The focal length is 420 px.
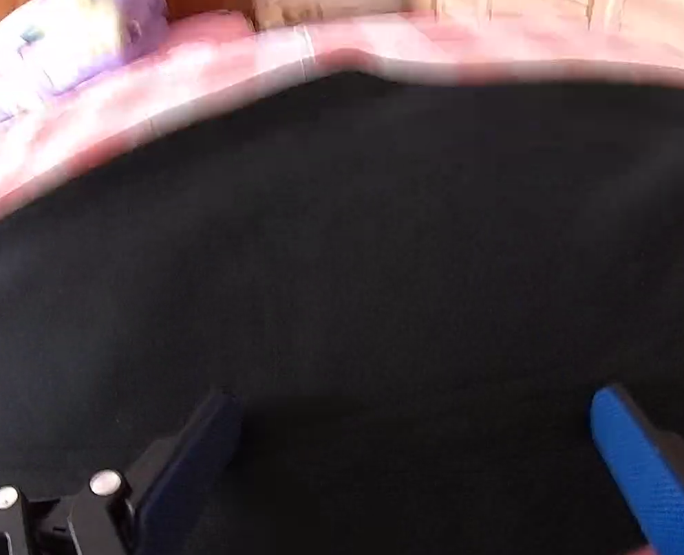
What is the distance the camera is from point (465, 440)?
116 mm

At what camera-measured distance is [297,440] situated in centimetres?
12.4

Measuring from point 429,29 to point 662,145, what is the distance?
34.4 centimetres

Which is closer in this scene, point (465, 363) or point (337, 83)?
point (465, 363)

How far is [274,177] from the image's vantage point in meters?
0.220

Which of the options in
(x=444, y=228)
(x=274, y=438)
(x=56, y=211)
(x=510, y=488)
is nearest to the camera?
(x=510, y=488)

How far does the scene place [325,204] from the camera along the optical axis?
0.198 m

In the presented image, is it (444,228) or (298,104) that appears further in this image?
(298,104)

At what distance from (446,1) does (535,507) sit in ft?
4.782

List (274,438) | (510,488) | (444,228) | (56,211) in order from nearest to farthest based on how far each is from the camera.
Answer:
(510,488) → (274,438) → (444,228) → (56,211)

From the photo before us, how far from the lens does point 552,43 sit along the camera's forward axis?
0.406 metres

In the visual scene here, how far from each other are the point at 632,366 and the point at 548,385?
0.034 metres

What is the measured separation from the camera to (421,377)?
0.433 ft

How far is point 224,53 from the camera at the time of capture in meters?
0.465

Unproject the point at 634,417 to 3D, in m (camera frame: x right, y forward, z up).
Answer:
(0.070, 0.082, -0.035)

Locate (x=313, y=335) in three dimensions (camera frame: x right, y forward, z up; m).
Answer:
(-0.010, 0.149, -0.020)

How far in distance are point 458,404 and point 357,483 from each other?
0.040m

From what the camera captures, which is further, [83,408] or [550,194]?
[550,194]

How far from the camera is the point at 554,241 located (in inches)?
6.51

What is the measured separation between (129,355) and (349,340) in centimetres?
8.9

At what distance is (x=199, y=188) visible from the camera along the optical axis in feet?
0.731

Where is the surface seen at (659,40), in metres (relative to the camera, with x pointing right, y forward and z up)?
(0.473, 0.443, 0.379)

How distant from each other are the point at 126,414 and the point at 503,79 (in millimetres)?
293
